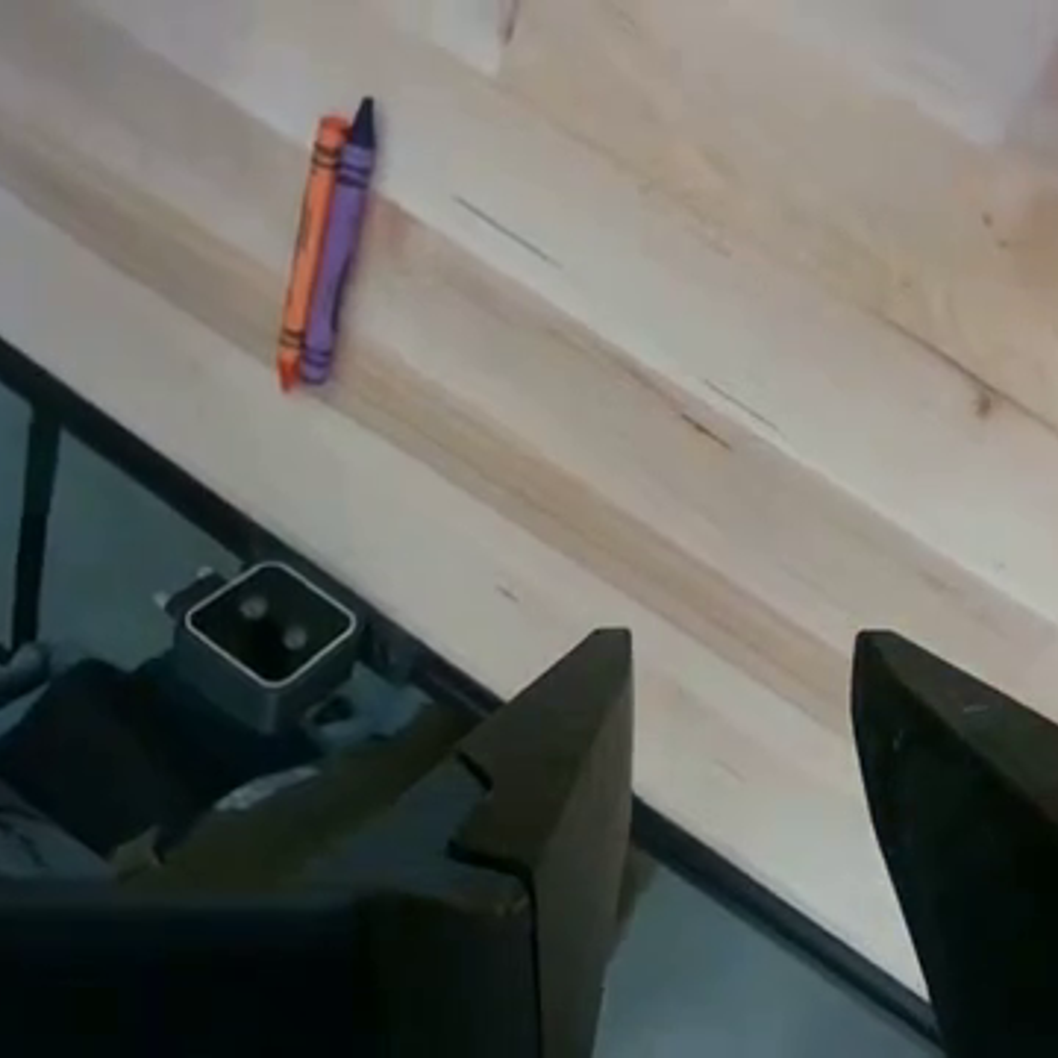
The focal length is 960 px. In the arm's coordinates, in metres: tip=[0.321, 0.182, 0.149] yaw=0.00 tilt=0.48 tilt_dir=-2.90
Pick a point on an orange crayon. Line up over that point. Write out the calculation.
Orange crayon: pixel (333, 130)
Where the gripper would land: (1000, 347)
Gap right in the picture ≈ -0.190 m
Gap up in the picture ≈ 0.043 m
Picture right, in the arm's axes = (cos(yaw), sin(yaw)) = (cos(0.00), sin(0.00)) = (1.000, 0.000)
Picture up, in the arm's axes = (-sin(yaw), cos(yaw)) = (0.000, 1.000)
Move = gap right * picture right + gap up * picture up = -0.190 * (1.000, 0.000) + 0.043 * (0.000, 1.000) = (-0.190, 0.043) m
Goal = tip + move = (0.321, 0.182) + (-0.190, 0.043) = (0.131, 0.225) m
Length of the move = sqrt((-0.190)^2 + 0.043^2) = 0.195 m
Lined up before moving (within 0.02 m)? 0.195 >= 0.02, so no
